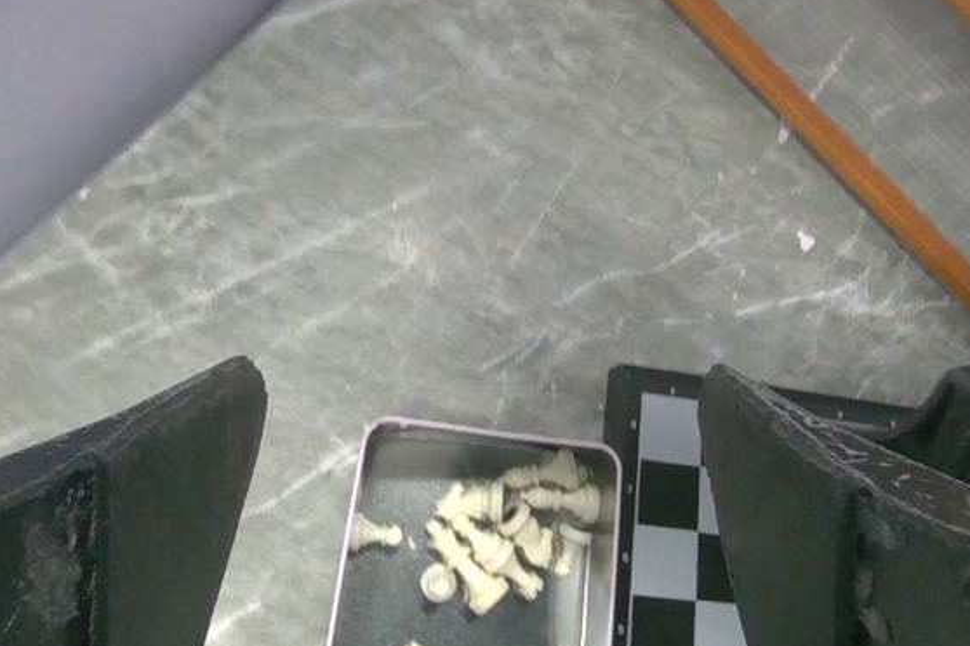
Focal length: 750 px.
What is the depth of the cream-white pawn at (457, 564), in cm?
33.5
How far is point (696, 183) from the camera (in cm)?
44.3
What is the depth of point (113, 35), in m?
0.35
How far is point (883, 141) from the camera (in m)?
0.48
